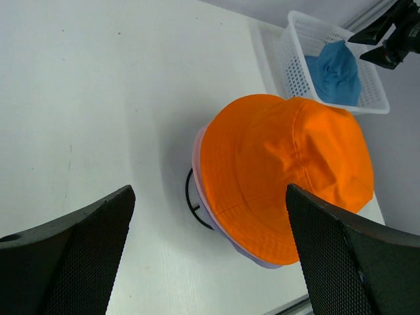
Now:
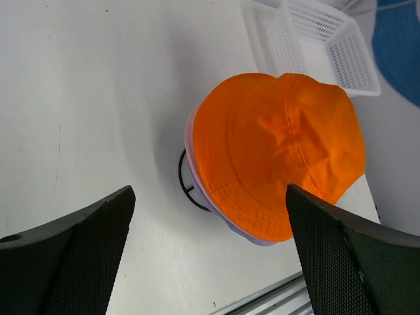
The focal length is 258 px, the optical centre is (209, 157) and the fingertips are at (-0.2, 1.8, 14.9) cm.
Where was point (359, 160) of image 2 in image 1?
[367, 184]
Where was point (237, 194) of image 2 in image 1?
[244, 217]
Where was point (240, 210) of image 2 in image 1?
[247, 232]
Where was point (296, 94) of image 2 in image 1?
[303, 119]
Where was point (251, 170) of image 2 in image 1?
[257, 194]
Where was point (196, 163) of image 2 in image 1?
[203, 183]
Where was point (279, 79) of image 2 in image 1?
[287, 103]
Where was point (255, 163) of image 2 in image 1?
[261, 186]
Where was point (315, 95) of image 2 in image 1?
[323, 120]
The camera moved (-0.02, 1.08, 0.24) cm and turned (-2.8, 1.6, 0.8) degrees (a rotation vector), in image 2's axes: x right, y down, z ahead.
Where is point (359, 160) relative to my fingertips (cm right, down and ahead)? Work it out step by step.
Match in image 1: (367, 184)
Lens distortion: small
With the camera's turn undone = (367, 184) rotated by (2.8, -1.6, -0.8) degrees = (357, 169)
Parallax in y = 169 - 160 = 9 px, too small to triangulate
Depth by eye ≈ 29.0 cm
Right of the camera ≈ 17.1 cm
Down from the camera ≈ 0.4 cm
Offset = (right, down, depth) - fingertips = (17.1, 0.4, 29.0) - (-0.2, 1.8, 14.9) = (17.3, -1.4, 14.1) cm
Between the fingers? no
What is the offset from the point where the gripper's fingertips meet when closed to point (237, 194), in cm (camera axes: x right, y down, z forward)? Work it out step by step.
Match in image 1: (244, 217)
Lens distortion: small
With the camera's turn undone = (244, 217) rotated by (2.8, -1.6, -0.8) degrees = (237, 203)
Parallax in y = 203 - 194 = 9 px, too small to triangulate
Depth by eye ≈ 30.1 cm
Right of the camera = (x - centre x) * depth / focal length = (237 - 209) * 30.1 / 258 = 3.3 cm
Down from the camera = (y - centre y) * depth / focal length = (194 - 157) * 30.1 / 258 = 4.3 cm
Offset = (right, down, depth) - fingertips = (3.3, 4.3, 30.1) - (-0.2, 1.8, 14.9) = (3.5, 2.5, 15.2) cm
Between the fingers? no
